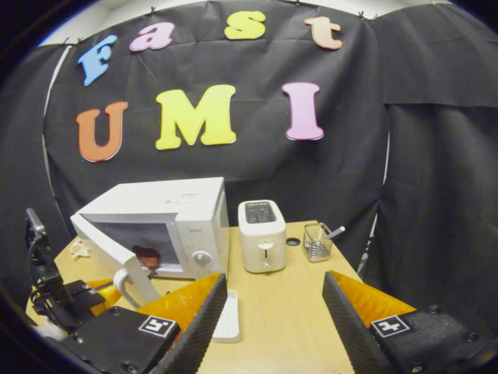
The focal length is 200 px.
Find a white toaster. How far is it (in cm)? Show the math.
Pixel: (261, 223)
Edge pixels: (240, 238), (285, 233)
Size in the image = sqrt((285 - 240)^2 + (238 - 233)^2) = 45 px
Physical size: about 11.6 cm
Depth = focal length * physical size / size in the image = 200 * 11.6 / 45 = 51.6 cm
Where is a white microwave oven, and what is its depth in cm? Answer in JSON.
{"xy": [163, 216], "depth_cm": 40.4}
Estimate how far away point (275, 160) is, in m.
0.86
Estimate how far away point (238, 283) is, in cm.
50.5
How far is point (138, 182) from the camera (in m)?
0.79
